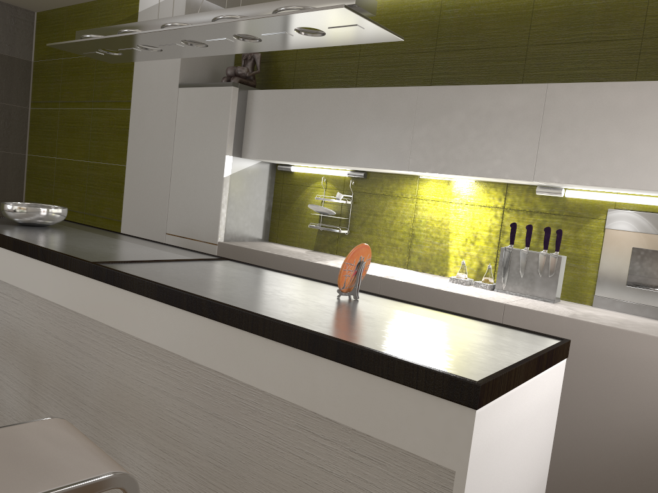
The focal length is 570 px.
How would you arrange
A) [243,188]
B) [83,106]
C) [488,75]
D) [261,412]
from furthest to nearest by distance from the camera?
[83,106] → [243,188] → [488,75] → [261,412]

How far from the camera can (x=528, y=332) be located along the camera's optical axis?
172 cm

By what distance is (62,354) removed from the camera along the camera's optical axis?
2.56 meters

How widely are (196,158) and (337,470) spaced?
2599 millimetres

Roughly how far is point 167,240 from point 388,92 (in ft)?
6.14

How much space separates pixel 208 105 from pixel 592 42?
224cm

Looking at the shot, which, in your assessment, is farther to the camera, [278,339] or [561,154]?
[561,154]

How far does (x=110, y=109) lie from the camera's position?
4.34m

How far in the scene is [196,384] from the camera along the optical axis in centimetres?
199

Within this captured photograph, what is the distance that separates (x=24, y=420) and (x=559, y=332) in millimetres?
2522

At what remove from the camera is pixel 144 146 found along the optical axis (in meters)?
4.09

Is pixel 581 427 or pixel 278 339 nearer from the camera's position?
pixel 278 339

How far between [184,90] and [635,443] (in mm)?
3233

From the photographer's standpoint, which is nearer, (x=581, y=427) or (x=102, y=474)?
(x=102, y=474)

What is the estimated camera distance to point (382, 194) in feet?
11.2

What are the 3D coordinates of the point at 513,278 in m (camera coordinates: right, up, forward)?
(0.90, -0.16, 2.79)

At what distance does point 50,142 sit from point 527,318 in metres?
4.25

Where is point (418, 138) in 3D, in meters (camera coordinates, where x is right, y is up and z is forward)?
(0.45, 0.55, 2.89)

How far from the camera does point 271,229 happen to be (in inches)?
156

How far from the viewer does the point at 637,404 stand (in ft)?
7.15

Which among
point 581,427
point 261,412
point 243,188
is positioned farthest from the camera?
point 243,188

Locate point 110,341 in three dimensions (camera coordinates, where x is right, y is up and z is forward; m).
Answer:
(-0.89, -0.39, 2.32)

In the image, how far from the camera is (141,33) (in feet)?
6.99
